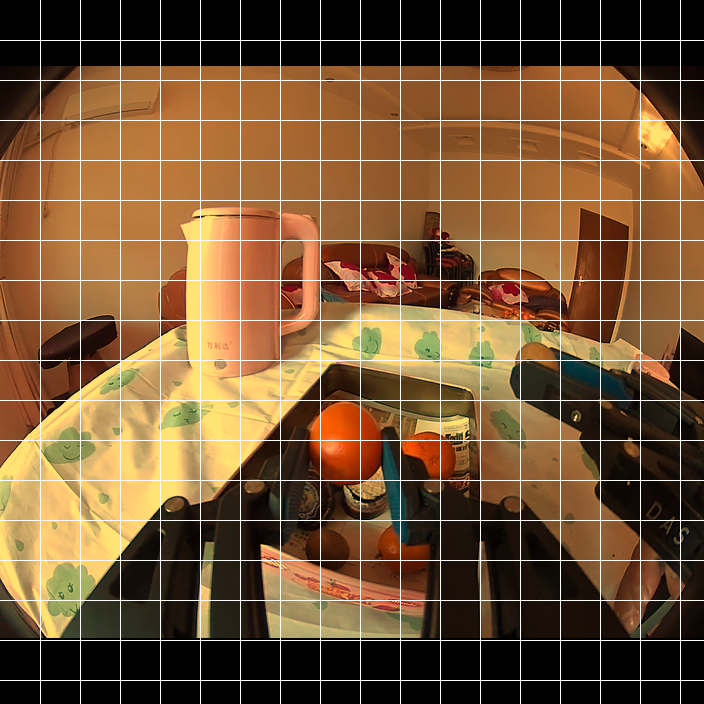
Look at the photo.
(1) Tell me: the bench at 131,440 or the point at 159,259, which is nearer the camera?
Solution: bench at 131,440
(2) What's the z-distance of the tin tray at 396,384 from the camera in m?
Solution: 0.27
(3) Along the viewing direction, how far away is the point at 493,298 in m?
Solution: 2.87
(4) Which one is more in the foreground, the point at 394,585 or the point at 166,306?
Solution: point at 394,585
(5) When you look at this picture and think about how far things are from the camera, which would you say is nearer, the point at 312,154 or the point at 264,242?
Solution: point at 264,242
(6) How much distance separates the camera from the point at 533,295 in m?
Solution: 2.80
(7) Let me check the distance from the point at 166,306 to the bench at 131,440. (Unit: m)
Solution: 1.59
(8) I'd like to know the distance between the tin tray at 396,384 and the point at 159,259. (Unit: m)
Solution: 2.10
